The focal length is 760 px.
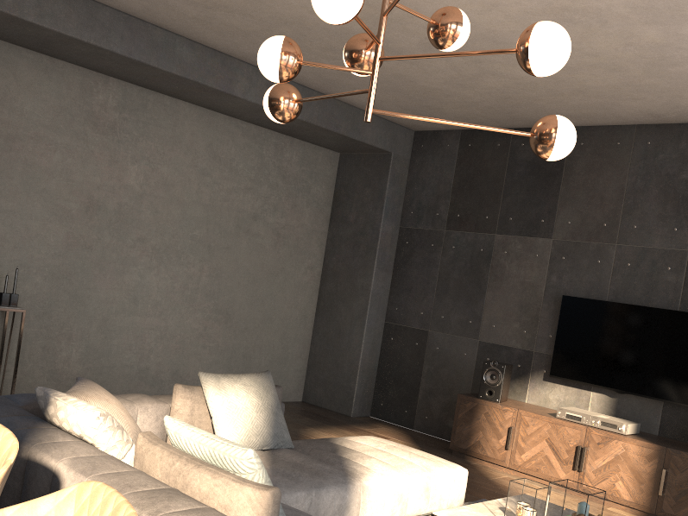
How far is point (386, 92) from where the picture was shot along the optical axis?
22.1 ft

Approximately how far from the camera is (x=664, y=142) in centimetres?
636

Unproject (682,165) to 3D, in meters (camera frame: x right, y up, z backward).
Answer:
(2.71, 0.74, -6.24)

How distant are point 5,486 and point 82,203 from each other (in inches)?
144

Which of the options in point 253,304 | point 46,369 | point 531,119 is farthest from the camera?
point 253,304

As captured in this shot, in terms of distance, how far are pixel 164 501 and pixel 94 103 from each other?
4.58m

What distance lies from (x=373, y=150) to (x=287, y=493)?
192 inches

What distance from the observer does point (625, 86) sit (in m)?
5.56

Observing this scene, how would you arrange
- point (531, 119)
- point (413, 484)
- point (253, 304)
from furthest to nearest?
point (253, 304) → point (531, 119) → point (413, 484)

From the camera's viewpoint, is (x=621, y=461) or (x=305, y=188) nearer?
(x=621, y=461)

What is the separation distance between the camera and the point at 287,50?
3.15 metres

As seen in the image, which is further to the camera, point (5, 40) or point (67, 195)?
point (67, 195)

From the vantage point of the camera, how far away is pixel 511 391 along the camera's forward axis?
6.97 meters

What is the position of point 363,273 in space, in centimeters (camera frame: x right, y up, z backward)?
(21, -17, -795)

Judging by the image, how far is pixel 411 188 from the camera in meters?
8.05

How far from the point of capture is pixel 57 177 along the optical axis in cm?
604

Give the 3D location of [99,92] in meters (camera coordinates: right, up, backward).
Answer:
(-2.00, 1.35, -6.26)

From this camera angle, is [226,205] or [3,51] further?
[226,205]

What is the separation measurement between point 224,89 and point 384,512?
368 centimetres

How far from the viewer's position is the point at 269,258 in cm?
778

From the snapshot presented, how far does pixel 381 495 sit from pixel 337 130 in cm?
402

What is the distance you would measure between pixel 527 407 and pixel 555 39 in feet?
14.5

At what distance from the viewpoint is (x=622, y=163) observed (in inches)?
259
